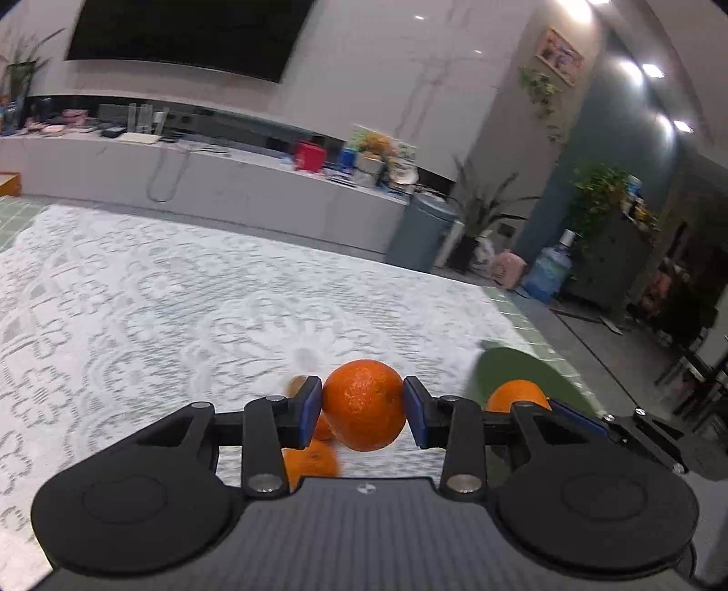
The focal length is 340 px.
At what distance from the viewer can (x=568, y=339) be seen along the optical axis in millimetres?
1930

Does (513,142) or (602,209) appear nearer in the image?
(513,142)

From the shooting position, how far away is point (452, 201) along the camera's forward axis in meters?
2.043

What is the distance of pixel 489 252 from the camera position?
83.23 inches

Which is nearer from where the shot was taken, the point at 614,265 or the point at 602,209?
the point at 602,209

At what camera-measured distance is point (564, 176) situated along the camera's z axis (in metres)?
2.131

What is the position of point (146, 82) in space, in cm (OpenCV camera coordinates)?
(-107.1, -108.6, 113.5)

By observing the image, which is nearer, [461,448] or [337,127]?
[461,448]

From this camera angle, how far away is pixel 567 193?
222.8cm

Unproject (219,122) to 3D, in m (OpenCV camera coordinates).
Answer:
(-0.741, -0.923, 1.430)

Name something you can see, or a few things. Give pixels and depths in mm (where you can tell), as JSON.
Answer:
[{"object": "white lace cloth", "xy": [159, 309]}, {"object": "grey bin", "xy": [421, 237], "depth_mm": 1595}, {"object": "green bowl", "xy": [523, 368], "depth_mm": 378}, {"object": "kiwi", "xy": [296, 387]}, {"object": "water bottle", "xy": [548, 273]}]

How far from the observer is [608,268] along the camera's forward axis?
8.164ft

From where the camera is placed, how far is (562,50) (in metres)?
1.540

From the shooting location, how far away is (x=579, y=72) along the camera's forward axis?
1.656 m

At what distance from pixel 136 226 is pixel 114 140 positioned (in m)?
1.172

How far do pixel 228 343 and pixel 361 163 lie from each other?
1563 mm

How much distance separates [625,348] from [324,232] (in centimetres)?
278.5

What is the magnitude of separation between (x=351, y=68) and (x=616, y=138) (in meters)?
2.305
